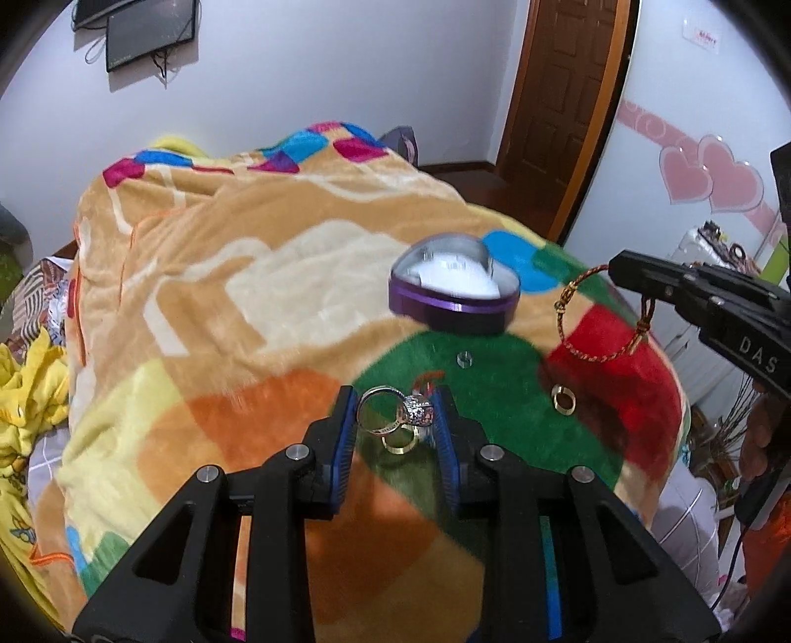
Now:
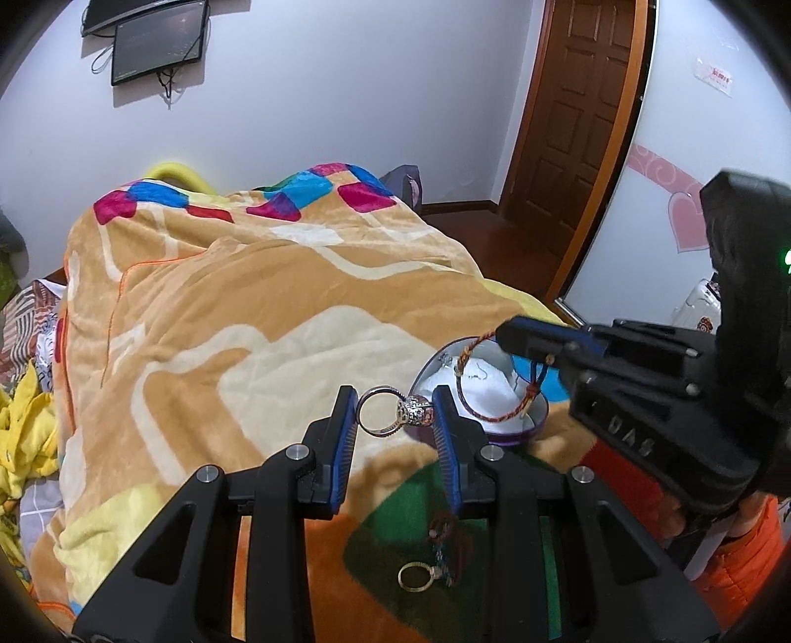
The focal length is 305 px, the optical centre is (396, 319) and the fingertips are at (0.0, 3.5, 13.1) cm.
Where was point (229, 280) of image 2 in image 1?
[233, 208]
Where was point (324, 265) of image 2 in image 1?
[318, 192]
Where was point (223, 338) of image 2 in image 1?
[229, 250]
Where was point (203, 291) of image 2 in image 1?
[210, 218]
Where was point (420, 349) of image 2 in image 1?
[404, 249]
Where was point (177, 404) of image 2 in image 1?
[186, 302]
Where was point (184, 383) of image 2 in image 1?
[193, 287]
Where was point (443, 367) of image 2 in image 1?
[425, 260]
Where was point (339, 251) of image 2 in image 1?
[333, 183]
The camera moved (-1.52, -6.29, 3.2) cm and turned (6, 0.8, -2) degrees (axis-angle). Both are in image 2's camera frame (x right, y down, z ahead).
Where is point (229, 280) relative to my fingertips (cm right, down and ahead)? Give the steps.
Match in image 1: (233, 208)
Lens distortion: too large to triangulate
Depth by eye ≈ 26.6 cm
Right of the camera ≈ -16.5 cm
Down from the camera ≈ -3.8 cm
Offset = (right, down, depth) − fingertips = (-16.5, -3.8, 26.6) − (0.0, 3.5, 13.1) = (-16.5, -7.3, 13.5) cm
Between the fingers? no
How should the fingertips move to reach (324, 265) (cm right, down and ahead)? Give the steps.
Match in image 1: (318, 192)
Lens distortion: too large to triangulate
Depth by eye ≈ 31.8 cm
Right of the camera ≈ -7.8 cm
Down from the camera ≈ -5.7 cm
Offset = (right, down, depth) − fingertips = (-7.8, -5.7, 31.8) − (0.0, 3.5, 13.1) = (-7.8, -9.2, 18.7) cm
Between the fingers? no
